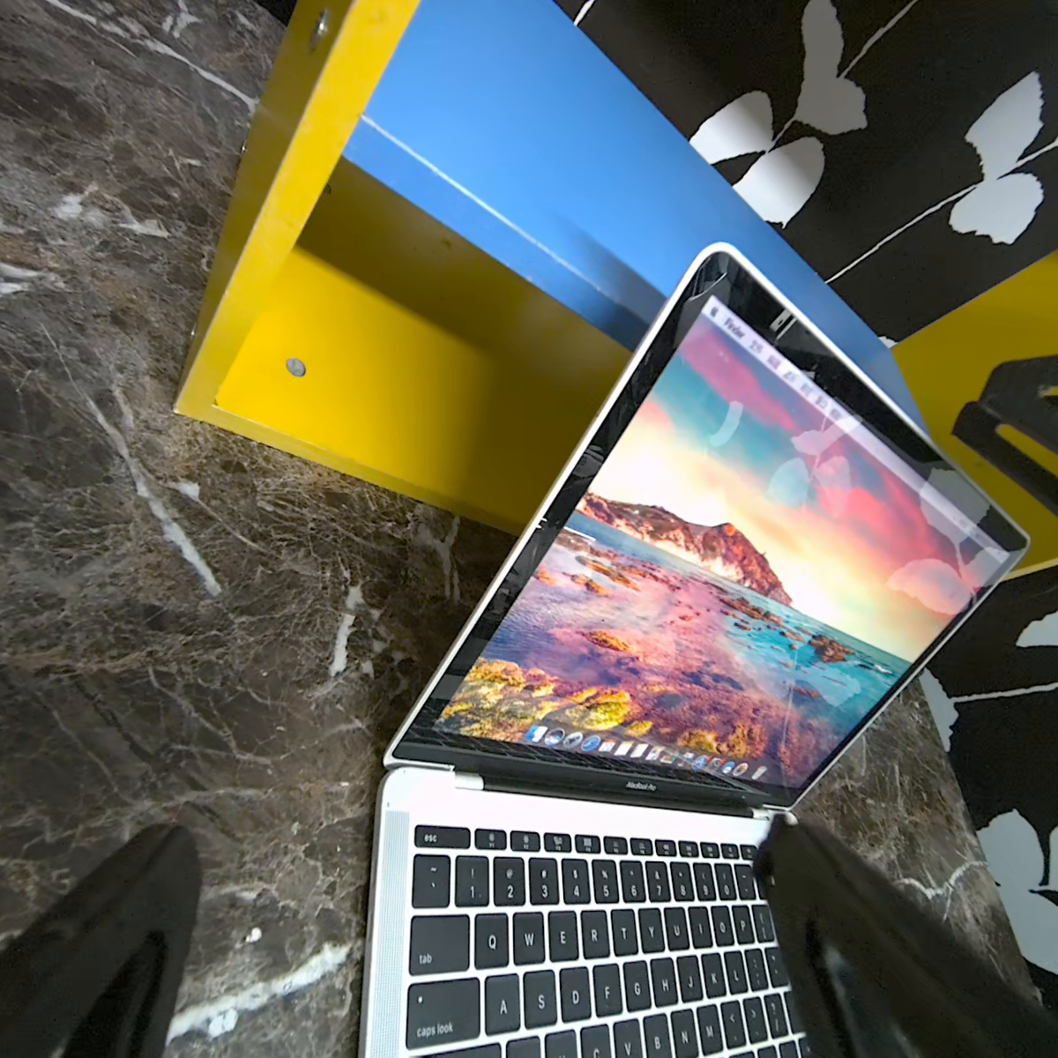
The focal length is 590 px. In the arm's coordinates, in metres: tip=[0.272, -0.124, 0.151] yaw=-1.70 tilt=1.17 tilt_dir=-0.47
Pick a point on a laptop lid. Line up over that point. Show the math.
Laptop lid: pixel (756, 553)
Where the gripper would land: (210, 890)
Error right in the picture ≈ 0.147 m
Error up in the picture ≈ 0.108 m
Picture right, in the arm's axes = (cos(yaw), sin(yaw)) = (cos(-1.70), sin(-1.70)) = (-0.129, -0.992)
Picture up, in the arm's axes = (-sin(yaw), cos(yaw)) = (0.992, -0.129)
Move = error right × picture right + error up × picture up = 0.147 × (-0.129, -0.992) + 0.108 × (0.992, -0.129) = (0.088, -0.160) m
New position = tip + move = (0.272, -0.124) + (0.088, -0.160) = (0.360, -0.284) m
Length of the move = √(0.088² + (-0.160)²) = 0.183 m
Already lined up (within 0.02 m)? 0.183 ≥ 0.02, so no
